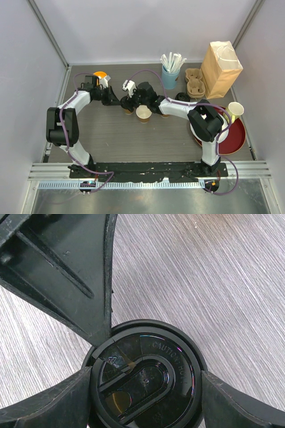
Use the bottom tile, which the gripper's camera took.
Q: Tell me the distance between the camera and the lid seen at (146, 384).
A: Its depth is about 14.0 centimeters.
